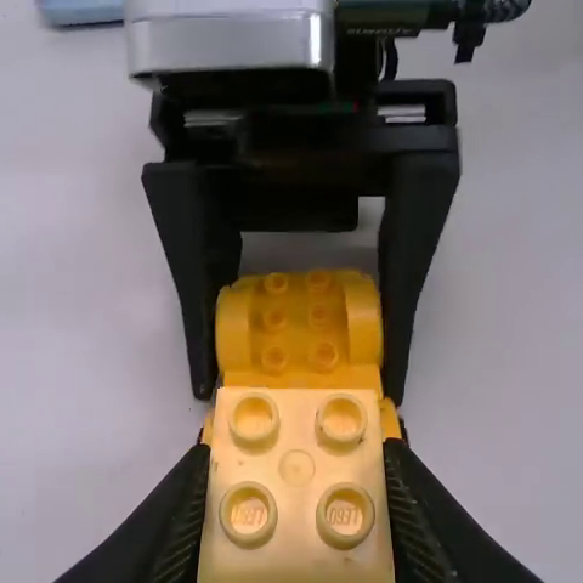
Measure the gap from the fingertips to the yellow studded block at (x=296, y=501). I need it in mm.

13 millimetres

